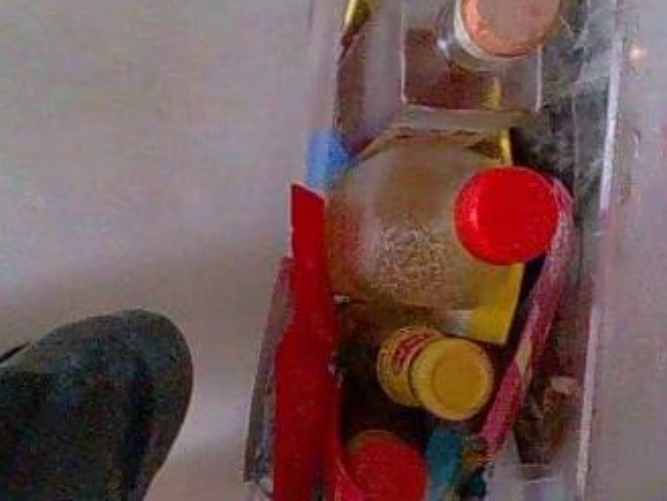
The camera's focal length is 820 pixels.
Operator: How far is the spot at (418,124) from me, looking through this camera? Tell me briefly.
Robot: 32.3 centimetres, roughly.
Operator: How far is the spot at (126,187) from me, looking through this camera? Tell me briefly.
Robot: 62.7 centimetres, roughly.
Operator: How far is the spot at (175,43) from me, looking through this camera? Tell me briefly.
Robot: 63.6 centimetres, roughly.
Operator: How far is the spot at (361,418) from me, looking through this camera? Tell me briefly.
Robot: 35.8 centimetres, roughly.
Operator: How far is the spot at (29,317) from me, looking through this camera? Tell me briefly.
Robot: 61.4 centimetres, roughly.
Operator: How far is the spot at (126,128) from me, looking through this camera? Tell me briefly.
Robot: 62.8 centimetres, roughly.
